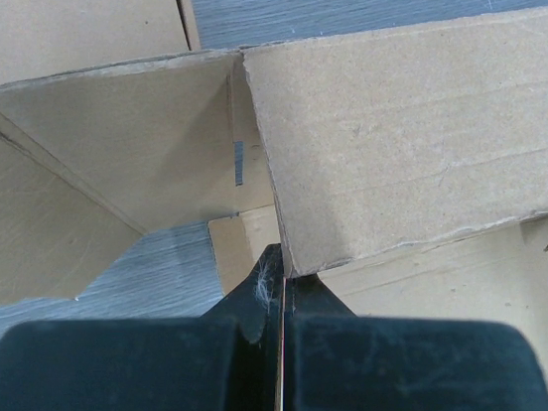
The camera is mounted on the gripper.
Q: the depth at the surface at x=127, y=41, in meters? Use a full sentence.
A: The surface at x=127, y=41 lies at roughly 0.203 meters from the camera.
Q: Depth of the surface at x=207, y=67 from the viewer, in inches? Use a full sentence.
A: Relative to the camera, the surface at x=207, y=67 sits at a depth of 4.1 inches.
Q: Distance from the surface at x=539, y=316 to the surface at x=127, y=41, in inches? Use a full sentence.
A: The straight-line distance between the surface at x=127, y=41 and the surface at x=539, y=316 is 13.9 inches.
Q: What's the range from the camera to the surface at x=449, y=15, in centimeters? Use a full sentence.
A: Relative to the camera, the surface at x=449, y=15 sits at a depth of 29.7 centimeters.
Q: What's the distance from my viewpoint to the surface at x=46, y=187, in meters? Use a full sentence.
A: The surface at x=46, y=187 has a depth from the camera of 0.138 meters.
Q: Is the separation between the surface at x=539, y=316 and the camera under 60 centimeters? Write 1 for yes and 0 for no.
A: 1
